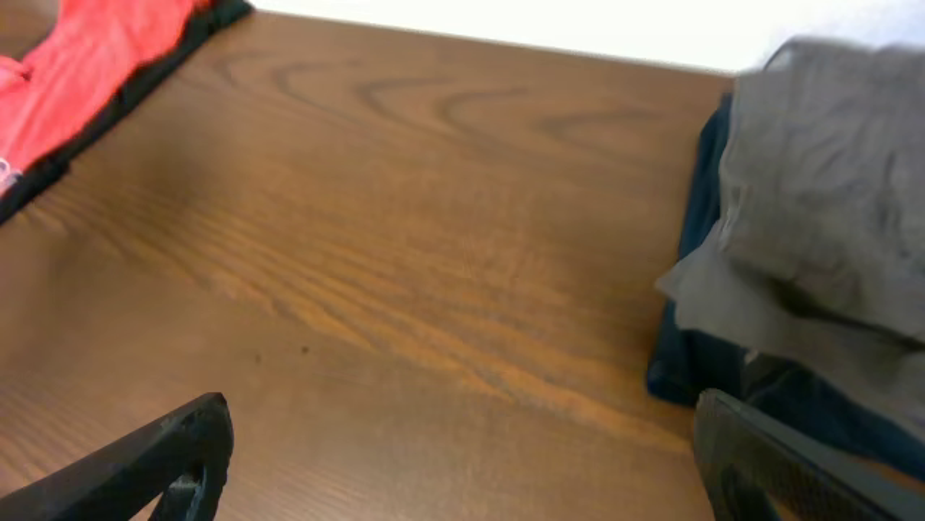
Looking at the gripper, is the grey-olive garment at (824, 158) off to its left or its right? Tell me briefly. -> My answer: right.
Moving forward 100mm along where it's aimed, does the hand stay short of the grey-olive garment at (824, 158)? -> yes
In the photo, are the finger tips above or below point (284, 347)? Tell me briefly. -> In the photo, the finger tips are below point (284, 347).
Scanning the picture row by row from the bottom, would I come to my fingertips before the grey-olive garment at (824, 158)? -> Yes.
